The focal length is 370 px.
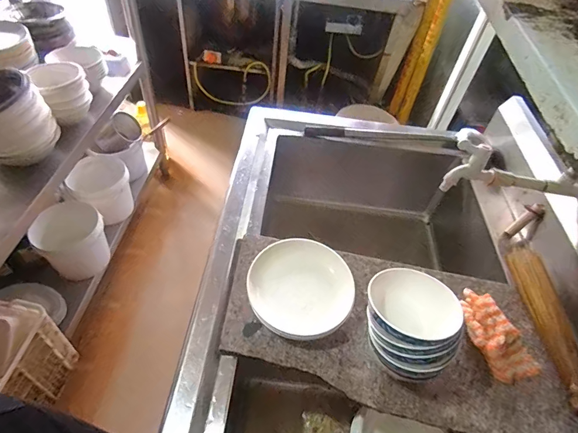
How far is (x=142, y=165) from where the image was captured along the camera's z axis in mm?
1502

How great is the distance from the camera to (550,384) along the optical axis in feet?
1.855

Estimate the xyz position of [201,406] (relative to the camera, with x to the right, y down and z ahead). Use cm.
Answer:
(-12.3, 26.7, 51.0)

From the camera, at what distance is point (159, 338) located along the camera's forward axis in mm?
1252

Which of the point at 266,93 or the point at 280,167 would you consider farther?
the point at 266,93

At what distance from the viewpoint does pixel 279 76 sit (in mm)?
1872

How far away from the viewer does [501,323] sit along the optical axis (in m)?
0.601

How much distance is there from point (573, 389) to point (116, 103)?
1.355 m

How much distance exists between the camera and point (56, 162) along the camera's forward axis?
98.0 cm

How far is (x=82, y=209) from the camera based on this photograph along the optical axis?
1.265m

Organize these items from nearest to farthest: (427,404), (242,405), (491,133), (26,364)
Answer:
1. (427,404)
2. (242,405)
3. (26,364)
4. (491,133)

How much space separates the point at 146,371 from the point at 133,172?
77.7 centimetres

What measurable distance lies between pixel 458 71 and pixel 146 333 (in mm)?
1482

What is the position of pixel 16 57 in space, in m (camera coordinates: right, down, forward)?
(-0.842, -0.494, 1.104)

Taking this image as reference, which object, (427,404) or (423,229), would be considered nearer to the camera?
(427,404)

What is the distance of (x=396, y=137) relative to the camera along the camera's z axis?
38.36 inches

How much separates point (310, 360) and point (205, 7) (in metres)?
1.870

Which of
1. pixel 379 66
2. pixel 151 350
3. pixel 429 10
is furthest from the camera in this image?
pixel 379 66

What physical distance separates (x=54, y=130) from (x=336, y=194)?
909mm

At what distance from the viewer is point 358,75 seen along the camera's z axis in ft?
6.205

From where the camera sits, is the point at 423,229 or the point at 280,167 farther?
the point at 280,167

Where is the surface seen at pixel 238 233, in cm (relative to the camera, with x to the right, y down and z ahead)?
(-10.1, 3.3, 71.3)

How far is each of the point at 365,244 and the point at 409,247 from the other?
12.2 centimetres
